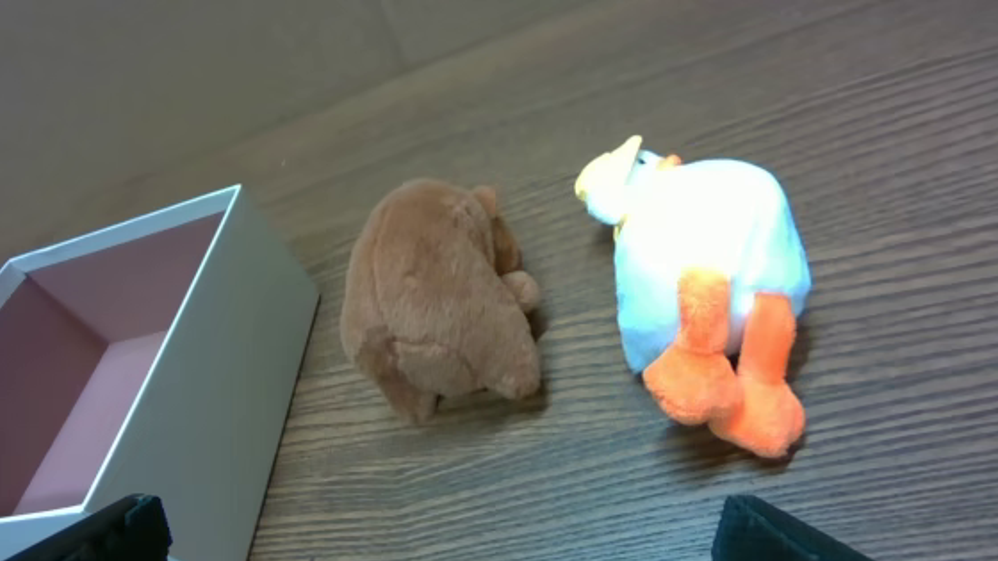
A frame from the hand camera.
If a sideways scanning beam hits the brown plush after the white-and-orange plush toy, is it travelling toward the left or right?

left

If the arm picks up objects in order from the left of the image to the right, which does it grab first, the brown plush or the white-and-orange plush toy?

the brown plush

